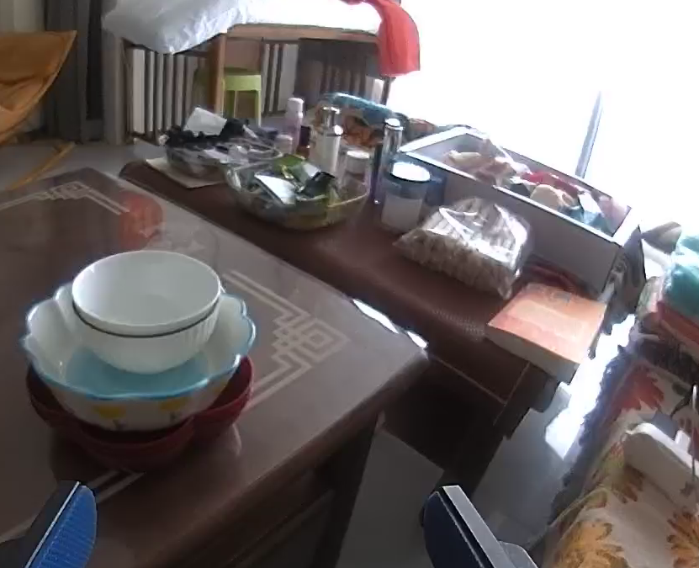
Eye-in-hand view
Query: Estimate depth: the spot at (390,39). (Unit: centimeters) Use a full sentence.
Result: The distance from the camera to the spot at (390,39) is 263.0 cm.
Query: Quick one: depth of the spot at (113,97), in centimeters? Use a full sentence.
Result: From the lens, the spot at (113,97) is about 238.9 cm away.
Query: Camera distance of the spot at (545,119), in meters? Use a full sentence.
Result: Looking through the camera, the spot at (545,119) is about 2.840 m away.
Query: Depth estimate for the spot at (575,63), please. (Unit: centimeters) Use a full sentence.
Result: Looking through the camera, the spot at (575,63) is about 261.2 cm away.
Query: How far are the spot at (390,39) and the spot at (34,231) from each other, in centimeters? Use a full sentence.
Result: The actual distance between the spot at (390,39) and the spot at (34,231) is close to 245.0 cm.
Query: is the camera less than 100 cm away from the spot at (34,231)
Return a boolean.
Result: True
